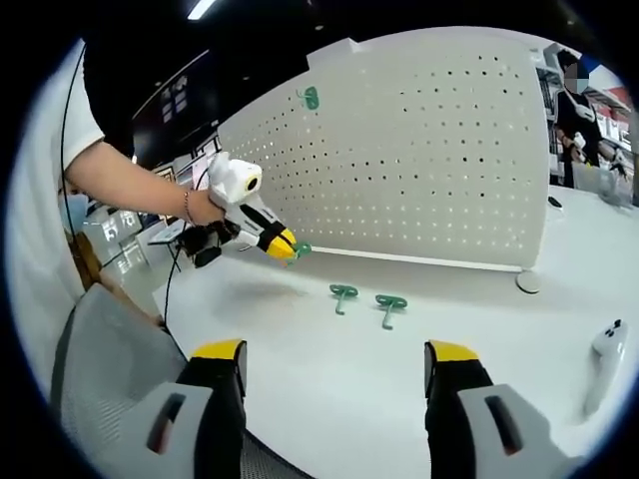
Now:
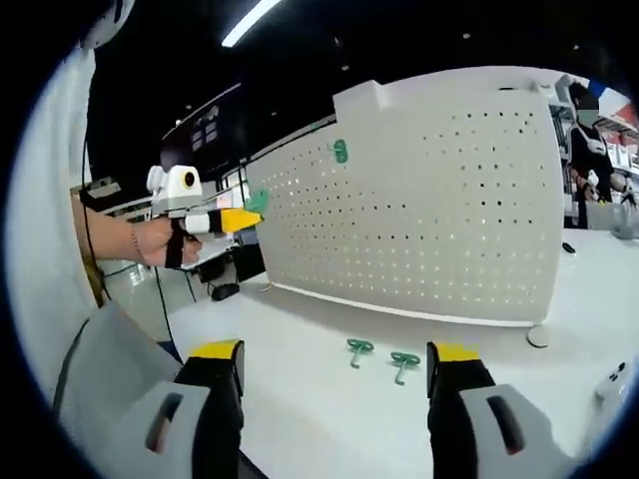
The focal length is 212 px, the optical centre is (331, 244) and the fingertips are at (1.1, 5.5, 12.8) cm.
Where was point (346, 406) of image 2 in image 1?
[334, 357]
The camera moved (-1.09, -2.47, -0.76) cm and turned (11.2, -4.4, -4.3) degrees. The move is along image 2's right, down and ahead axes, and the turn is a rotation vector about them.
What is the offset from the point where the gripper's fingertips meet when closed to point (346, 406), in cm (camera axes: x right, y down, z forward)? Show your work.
Match in image 1: (334, 357)
Lens distortion: too large to triangulate
Depth by eye: about 20.1 cm
Right of the camera: about 1.9 cm
Down from the camera: about 19.7 cm
Offset = (right, down, depth) - fingertips = (1.9, 19.7, 20.1) - (1.1, 5.5, 12.8) = (0.8, 14.2, 7.3) cm
Would the fingertips close on that exact spot? no
